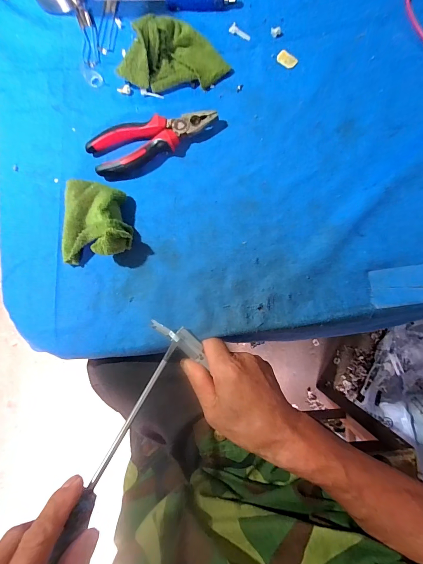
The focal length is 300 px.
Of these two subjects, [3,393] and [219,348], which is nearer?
[219,348]

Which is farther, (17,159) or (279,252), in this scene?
(17,159)

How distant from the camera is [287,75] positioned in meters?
0.367

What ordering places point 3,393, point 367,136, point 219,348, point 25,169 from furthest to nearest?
point 3,393, point 25,169, point 367,136, point 219,348

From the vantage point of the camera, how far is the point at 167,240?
1.166ft

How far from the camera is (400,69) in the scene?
0.356m

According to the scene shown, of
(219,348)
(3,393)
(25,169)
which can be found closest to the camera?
(219,348)

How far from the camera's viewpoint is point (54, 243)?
0.363 meters

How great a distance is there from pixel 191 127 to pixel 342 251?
0.228 m

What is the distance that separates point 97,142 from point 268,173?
0.692 feet

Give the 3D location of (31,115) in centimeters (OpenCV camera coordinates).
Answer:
(-23.8, -21.9, 38.9)

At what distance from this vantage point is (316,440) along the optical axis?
28.1 centimetres

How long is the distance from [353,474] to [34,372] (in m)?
1.049

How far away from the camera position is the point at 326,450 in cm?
27.4

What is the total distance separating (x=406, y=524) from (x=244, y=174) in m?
0.375

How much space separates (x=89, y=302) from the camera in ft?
1.157

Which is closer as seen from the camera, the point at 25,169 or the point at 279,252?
the point at 279,252

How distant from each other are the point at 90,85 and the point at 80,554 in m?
0.491

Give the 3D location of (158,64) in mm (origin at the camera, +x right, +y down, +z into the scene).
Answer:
(-67, -274, 371)

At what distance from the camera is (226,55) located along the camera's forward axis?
372 millimetres

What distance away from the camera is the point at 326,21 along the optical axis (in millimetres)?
368

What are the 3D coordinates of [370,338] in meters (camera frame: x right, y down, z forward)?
(0.480, 0.172, 0.894)

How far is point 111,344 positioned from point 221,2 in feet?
1.471
